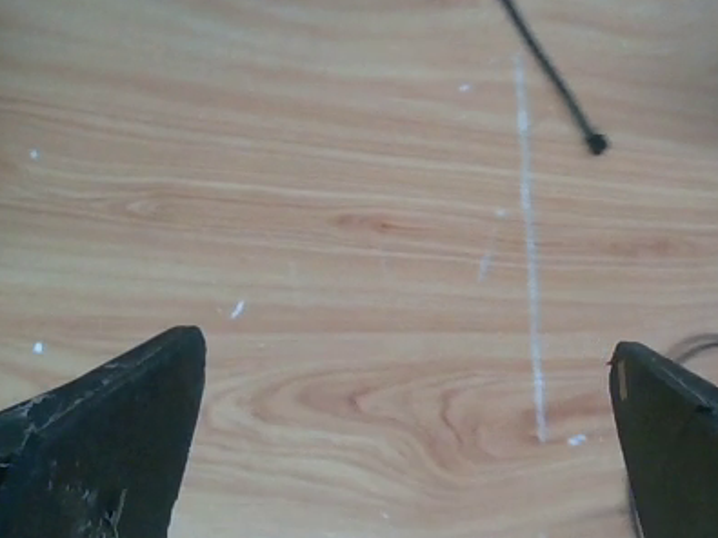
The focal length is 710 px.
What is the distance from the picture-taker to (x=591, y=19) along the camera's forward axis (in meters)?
0.308

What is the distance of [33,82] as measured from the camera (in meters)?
0.229

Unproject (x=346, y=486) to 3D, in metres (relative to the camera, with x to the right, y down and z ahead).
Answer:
(-0.005, 0.084, 0.275)

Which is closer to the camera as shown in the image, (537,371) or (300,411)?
(300,411)

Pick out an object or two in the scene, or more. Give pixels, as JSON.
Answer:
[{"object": "zip tie", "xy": [544, 60]}]

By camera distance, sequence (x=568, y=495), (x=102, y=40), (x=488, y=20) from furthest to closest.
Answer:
1. (x=568, y=495)
2. (x=488, y=20)
3. (x=102, y=40)

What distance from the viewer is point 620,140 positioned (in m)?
0.317

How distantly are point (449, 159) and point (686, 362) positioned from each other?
0.535 ft

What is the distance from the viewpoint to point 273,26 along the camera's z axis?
25.6 cm

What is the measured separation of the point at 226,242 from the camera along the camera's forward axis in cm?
25.4

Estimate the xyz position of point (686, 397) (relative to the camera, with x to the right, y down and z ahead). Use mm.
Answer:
(50, 20, 106)

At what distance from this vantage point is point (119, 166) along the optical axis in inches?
9.41

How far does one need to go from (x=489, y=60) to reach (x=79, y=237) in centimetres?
17.2

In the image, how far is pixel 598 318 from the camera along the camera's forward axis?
317 millimetres

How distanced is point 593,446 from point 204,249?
196mm

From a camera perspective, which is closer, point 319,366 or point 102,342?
point 102,342

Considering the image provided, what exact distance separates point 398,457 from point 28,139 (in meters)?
0.175

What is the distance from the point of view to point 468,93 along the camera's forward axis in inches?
11.29
